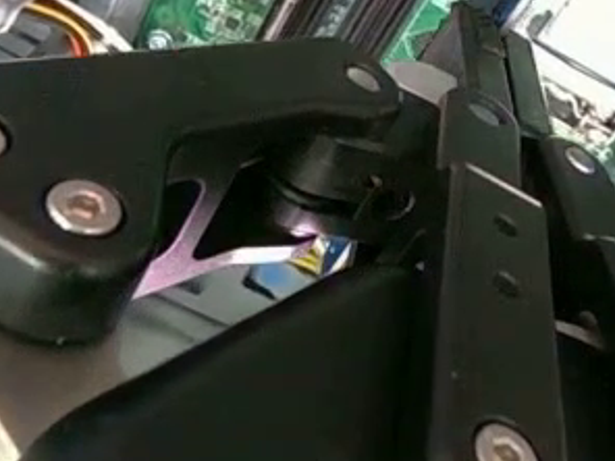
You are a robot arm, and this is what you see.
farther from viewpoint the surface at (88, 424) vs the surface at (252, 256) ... surface at (252, 256)
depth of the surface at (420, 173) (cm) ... 11.2
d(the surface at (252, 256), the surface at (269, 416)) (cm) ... 4.6
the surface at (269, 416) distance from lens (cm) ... 7.1
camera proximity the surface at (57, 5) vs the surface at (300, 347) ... surface at (300, 347)
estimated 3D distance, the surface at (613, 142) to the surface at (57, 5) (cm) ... 17.5
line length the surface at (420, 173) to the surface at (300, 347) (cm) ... 4.2
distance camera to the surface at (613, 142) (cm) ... 25.4
